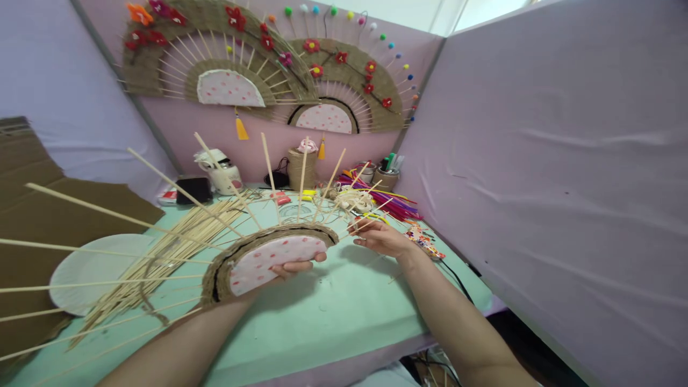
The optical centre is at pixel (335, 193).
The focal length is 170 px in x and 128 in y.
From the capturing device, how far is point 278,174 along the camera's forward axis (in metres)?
0.652

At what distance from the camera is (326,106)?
489 millimetres

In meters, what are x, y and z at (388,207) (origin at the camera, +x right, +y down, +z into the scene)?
(0.183, 0.066, 0.583)

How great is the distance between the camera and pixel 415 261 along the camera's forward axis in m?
0.326

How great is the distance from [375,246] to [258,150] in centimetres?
51.2

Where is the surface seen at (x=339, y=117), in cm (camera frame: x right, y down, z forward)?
(1.1, -30.6, 51.6)

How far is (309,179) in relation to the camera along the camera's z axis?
2.161 feet

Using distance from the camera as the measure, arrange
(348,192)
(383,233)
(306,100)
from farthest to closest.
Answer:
(348,192) > (306,100) > (383,233)

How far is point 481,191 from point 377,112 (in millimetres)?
415

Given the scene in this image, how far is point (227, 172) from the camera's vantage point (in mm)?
517

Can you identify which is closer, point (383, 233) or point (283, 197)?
point (383, 233)

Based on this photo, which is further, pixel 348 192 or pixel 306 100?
pixel 348 192

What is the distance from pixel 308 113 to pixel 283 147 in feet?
0.494

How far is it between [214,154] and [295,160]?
221 mm

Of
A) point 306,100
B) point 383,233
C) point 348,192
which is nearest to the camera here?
point 383,233

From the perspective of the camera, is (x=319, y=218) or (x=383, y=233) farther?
(x=319, y=218)

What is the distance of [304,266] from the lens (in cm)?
25.5

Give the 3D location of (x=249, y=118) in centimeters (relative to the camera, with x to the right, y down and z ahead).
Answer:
(-25.2, -28.6, 49.2)

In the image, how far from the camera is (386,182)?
2.179ft

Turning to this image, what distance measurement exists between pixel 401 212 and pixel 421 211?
0.236 ft

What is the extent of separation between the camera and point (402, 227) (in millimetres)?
523

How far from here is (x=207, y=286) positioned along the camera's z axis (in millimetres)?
207

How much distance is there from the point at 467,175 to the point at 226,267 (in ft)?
1.758
